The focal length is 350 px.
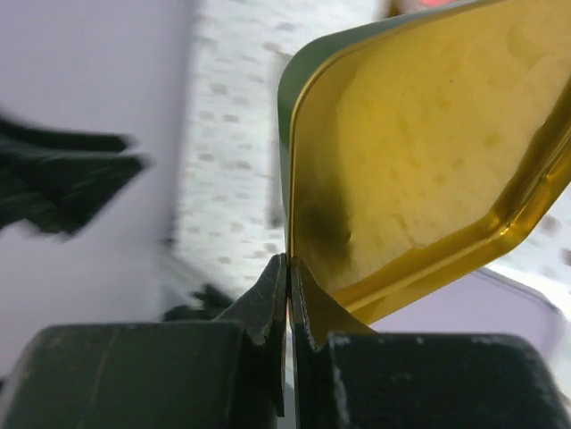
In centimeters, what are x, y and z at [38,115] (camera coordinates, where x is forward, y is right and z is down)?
(59.0, -43.2, -17.7)

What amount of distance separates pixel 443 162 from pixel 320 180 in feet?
0.230

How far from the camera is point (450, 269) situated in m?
0.225

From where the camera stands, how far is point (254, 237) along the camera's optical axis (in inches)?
24.39

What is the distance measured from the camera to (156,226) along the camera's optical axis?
850mm

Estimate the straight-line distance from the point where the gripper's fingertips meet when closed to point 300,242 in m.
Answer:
0.010

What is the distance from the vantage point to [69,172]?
0.861 feet

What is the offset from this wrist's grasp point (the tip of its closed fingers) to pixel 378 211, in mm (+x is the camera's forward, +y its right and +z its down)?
(21, 43, -22)

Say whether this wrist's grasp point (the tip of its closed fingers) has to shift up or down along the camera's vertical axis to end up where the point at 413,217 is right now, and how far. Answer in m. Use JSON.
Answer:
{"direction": "up", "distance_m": 0.019}

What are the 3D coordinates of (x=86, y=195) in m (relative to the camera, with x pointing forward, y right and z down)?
(0.275, -0.162, -0.020)

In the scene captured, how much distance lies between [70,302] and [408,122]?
0.826 m

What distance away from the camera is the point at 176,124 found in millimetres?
724

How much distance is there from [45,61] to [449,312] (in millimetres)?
721

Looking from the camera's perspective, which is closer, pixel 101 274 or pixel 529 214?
pixel 529 214

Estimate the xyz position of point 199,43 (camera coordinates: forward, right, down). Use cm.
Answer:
(64.7, -17.3, -32.8)

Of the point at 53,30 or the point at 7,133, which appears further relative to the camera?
the point at 53,30

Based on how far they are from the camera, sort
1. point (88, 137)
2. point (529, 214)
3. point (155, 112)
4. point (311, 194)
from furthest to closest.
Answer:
point (155, 112)
point (88, 137)
point (529, 214)
point (311, 194)

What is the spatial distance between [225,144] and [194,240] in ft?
0.729

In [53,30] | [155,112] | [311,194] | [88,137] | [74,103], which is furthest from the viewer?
[155,112]

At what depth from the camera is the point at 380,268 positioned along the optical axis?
0.198m

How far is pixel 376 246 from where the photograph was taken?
18.5 cm

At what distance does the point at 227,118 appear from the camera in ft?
2.055

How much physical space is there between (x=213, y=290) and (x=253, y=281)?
4.64 inches

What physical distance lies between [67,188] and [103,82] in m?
0.487

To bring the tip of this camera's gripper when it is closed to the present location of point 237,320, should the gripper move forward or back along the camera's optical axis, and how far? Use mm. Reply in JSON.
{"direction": "back", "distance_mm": 69}

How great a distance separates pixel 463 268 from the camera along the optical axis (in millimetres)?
228

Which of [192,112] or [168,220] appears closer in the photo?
[192,112]
